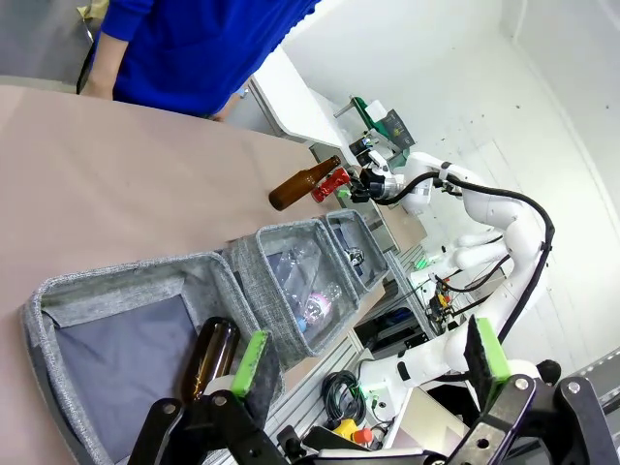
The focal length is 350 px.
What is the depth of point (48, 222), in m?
0.354
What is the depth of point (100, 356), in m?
0.335
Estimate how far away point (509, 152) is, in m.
2.879
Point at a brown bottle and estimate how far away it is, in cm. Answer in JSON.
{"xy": [304, 181], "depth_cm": 79.1}
